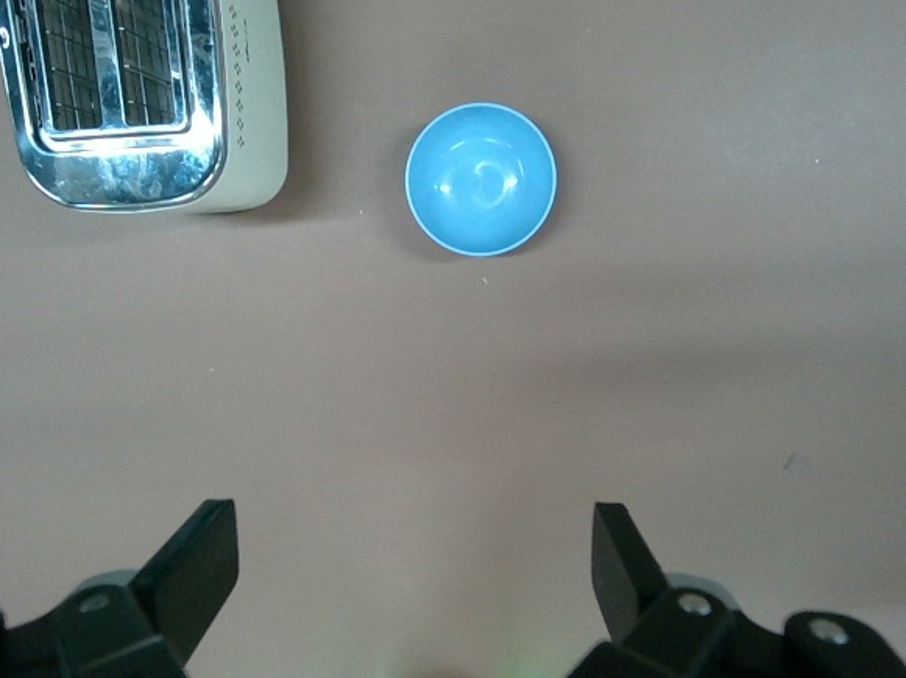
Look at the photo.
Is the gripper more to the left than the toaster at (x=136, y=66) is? no
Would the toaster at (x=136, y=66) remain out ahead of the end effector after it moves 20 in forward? no
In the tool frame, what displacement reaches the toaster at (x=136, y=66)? 8.5 in to the left, 8.4 in up and 11.2 in forward
